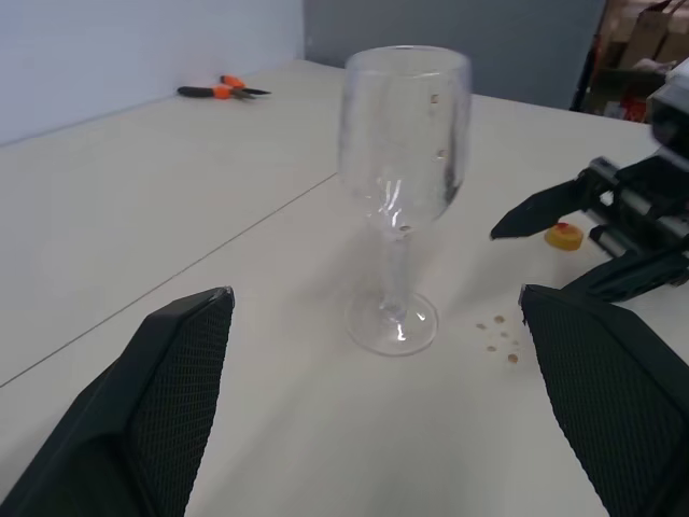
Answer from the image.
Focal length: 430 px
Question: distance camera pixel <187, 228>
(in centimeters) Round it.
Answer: approximately 38 centimeters

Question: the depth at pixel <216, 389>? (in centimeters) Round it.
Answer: approximately 9 centimeters

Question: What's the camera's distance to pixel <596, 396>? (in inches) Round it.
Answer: approximately 3 inches

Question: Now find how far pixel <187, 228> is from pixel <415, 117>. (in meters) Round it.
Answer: approximately 0.26 meters

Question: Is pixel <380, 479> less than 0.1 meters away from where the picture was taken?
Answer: no

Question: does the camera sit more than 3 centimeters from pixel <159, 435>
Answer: yes

